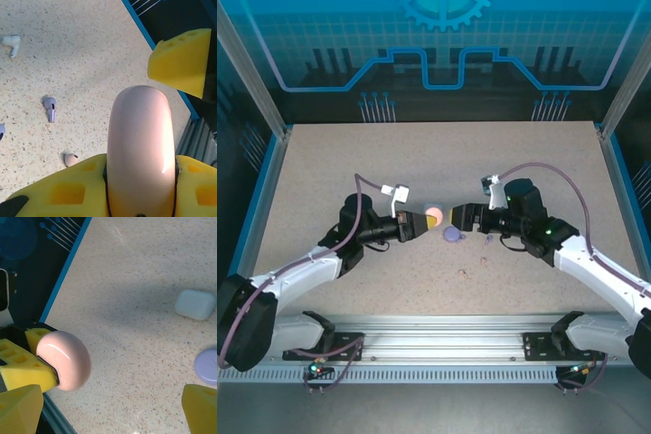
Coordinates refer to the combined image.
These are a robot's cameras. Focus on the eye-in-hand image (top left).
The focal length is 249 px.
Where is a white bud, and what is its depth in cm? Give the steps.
Position in the image: (11, 42)
Endpoints: (10, 35), (10, 57)
Size in pixels = 57 - 35 = 22 px
Real size ~ 2.8 cm
Distance = focal length * real size / size in pixels = 249 * 2.8 / 22 = 31.7 cm
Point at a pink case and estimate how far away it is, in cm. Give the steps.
Position in the image: (140, 143)
Endpoints: (106, 158), (175, 158)
Size in pixels = 175 - 106 = 69 px
Real size ~ 1.9 cm
Distance = focal length * real size / size in pixels = 249 * 1.9 / 69 = 6.9 cm
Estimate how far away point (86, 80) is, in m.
0.404
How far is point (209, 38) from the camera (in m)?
0.196
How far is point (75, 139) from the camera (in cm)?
33.1
